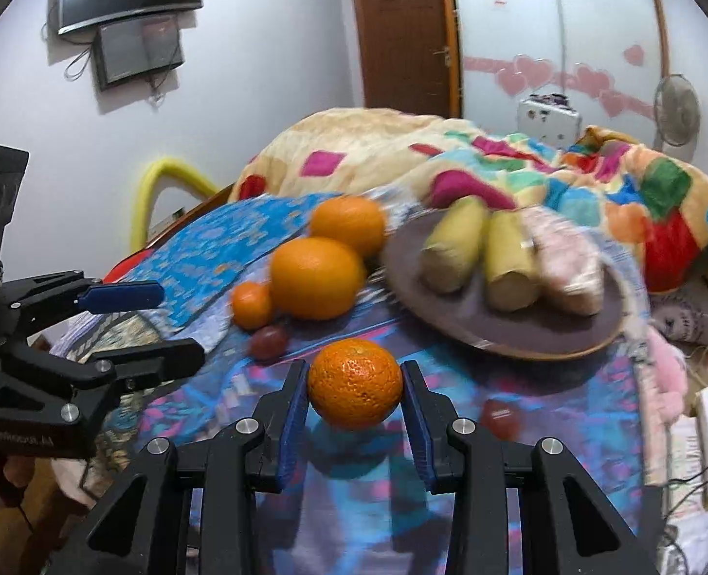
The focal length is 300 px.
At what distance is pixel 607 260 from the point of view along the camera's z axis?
0.741 ft

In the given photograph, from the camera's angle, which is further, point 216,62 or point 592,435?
point 216,62

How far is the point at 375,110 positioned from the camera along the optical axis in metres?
0.899

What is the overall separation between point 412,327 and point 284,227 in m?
0.187

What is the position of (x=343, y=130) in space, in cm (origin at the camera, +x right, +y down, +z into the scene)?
(-2.6, -40.3, 69.5)

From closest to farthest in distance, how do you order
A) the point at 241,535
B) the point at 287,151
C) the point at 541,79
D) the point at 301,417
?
1. the point at 241,535
2. the point at 301,417
3. the point at 287,151
4. the point at 541,79

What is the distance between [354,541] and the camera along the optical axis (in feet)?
0.288

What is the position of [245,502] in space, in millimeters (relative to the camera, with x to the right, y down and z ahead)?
(-23, 46, 49)

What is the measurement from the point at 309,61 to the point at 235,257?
2203mm

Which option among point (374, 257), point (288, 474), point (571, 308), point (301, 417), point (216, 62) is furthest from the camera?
point (216, 62)

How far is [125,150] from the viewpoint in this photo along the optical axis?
2.820 feet

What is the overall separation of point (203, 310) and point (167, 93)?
134.3 centimetres

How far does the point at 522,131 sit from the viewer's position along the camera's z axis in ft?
4.245

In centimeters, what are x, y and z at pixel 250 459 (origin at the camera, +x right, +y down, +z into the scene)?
(-2.7, 4.4, 6.5)

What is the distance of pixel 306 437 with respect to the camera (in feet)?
0.427

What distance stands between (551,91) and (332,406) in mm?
2129

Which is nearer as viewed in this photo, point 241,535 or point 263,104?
point 241,535

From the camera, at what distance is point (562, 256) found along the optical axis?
0.161 meters

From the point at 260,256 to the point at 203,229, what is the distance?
0.148m

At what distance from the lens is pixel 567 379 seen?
0.138m

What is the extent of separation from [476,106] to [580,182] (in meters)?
1.538

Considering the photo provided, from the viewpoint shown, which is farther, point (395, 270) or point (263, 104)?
point (263, 104)

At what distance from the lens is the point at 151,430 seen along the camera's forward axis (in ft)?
0.400
